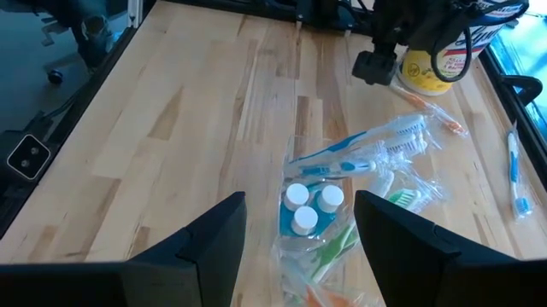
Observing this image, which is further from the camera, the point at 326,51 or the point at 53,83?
the point at 53,83

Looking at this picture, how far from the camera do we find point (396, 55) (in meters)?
0.373

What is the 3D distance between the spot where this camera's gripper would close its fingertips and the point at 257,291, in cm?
23.8

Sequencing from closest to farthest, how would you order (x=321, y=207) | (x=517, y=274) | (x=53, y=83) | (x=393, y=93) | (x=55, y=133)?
(x=517, y=274)
(x=321, y=207)
(x=55, y=133)
(x=393, y=93)
(x=53, y=83)

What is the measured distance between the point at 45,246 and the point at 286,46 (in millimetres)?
482

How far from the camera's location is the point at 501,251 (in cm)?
36.9

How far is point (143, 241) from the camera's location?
315mm

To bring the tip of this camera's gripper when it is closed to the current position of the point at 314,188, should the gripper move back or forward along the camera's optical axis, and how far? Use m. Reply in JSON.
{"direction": "forward", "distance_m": 0.169}

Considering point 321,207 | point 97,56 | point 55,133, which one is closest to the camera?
point 321,207

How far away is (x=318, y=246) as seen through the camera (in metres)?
0.247

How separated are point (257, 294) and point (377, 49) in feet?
1.133

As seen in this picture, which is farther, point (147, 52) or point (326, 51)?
point (326, 51)

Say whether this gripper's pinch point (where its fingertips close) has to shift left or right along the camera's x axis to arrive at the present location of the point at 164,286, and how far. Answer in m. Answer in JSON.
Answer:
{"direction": "left", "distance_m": 0.029}

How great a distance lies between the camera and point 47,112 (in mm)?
353

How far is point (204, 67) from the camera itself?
19.05 inches

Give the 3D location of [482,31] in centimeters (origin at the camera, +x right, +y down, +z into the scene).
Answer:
(30.4, -18.1, 40.8)

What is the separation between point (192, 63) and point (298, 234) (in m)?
0.367

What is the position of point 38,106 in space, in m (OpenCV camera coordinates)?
(-1.180, -0.232, 1.342)

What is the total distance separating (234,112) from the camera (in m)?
0.438

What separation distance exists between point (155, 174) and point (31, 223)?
0.139 m

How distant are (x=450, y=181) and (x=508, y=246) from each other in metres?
0.110

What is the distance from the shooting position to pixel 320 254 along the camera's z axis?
24.3 cm

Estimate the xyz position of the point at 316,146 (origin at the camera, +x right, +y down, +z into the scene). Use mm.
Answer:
(58, -11, 423)

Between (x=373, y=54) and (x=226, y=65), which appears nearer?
(x=373, y=54)

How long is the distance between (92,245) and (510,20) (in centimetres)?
62.4

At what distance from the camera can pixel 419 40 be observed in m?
0.319

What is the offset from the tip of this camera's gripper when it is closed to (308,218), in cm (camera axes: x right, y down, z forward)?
(1.7, 4.2, 14.6)
